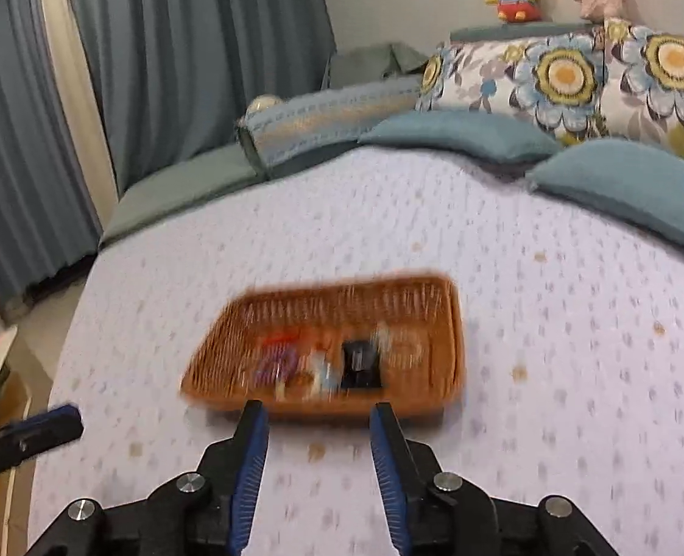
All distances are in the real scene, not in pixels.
The Euclidean distance from the spot at pixel (472, 326) to the spot at pixel (132, 122) measures 220 cm.
The camera sees the spot at pixel (132, 122) at a depth of 183 cm.
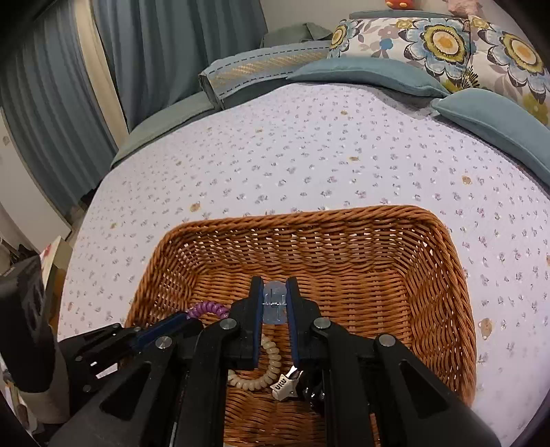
The Euclidean distance from the spot at pixel (329, 71) to the spot at pixel (293, 127) measures 37 cm.
The camera sees the spot at pixel (329, 71) at a depth of 58 cm.
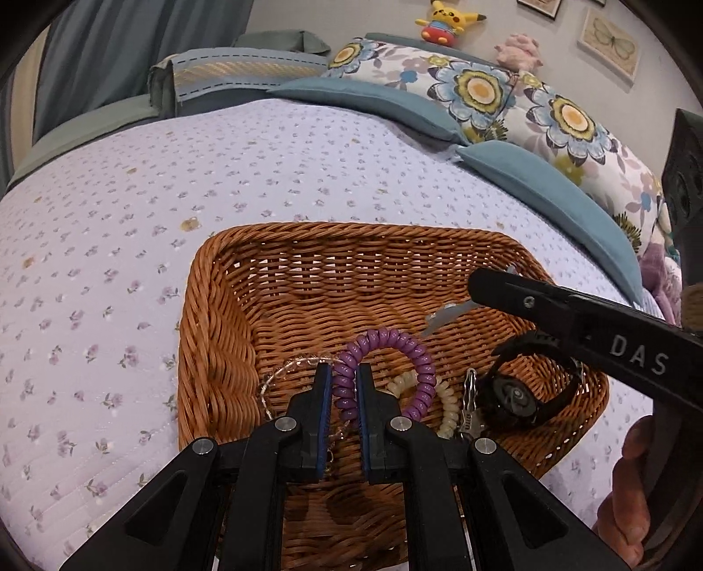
The Euclidean distance from the spot at pixel (324, 207) to the spot at pixel (488, 186) measures 45 cm.
The camera sees the spot at pixel (563, 428) at a depth of 13 cm.
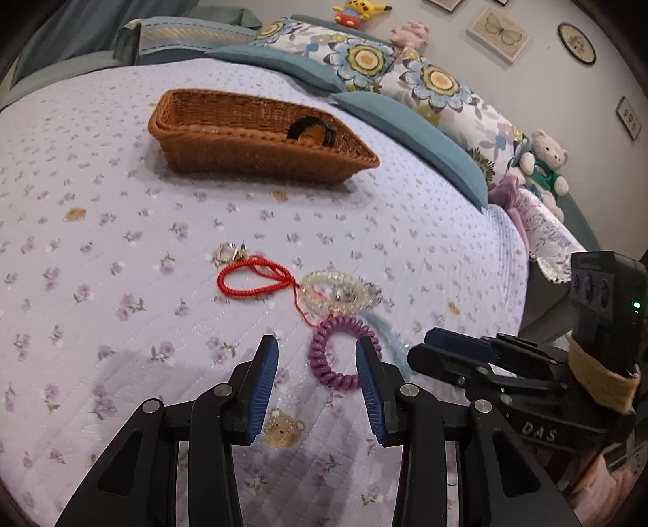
The Euclidean distance from the spot at pixel (461, 336) to the spot at pixel (261, 285) measures 15 cm.
The camera sees the spot at pixel (333, 270) at a depth of 23 cm.
